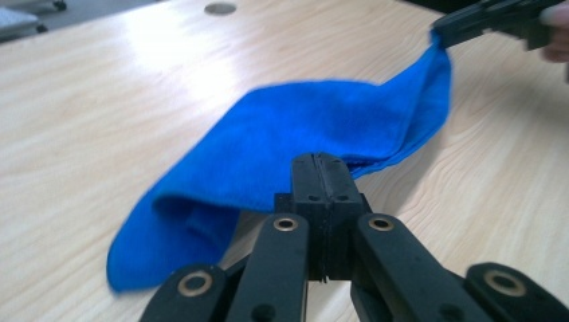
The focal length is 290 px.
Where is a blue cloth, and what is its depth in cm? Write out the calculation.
Position in the image: (367, 122)
Endpoints: (111, 244), (447, 59)
Span in pixels = √((447 - 111)² + (244 - 59)²) = 384 px
Actual span ≈ 31.2 cm
Depth = focal length × actual span / span in pixels = 290 × 31.2 / 384 = 23.6 cm
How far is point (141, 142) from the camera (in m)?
0.254
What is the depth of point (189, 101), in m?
0.295
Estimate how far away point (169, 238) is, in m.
0.184
